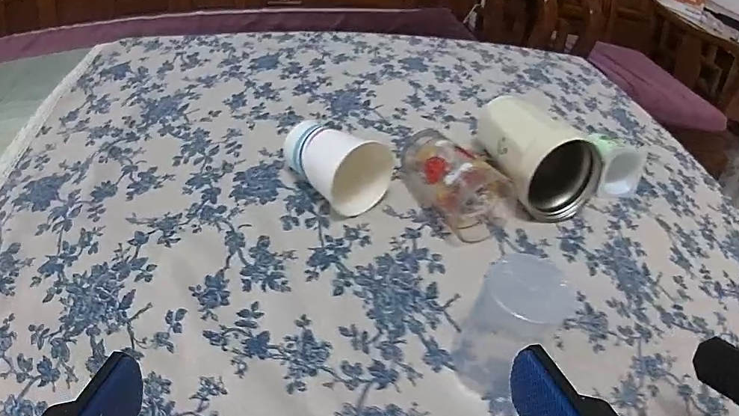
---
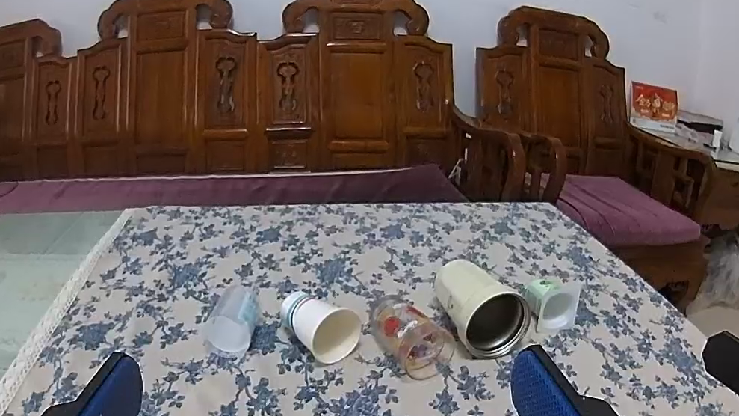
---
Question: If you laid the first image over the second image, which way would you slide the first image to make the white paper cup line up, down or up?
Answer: down

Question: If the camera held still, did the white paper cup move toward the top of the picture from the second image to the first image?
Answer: yes

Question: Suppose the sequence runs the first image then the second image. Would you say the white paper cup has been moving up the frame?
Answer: no

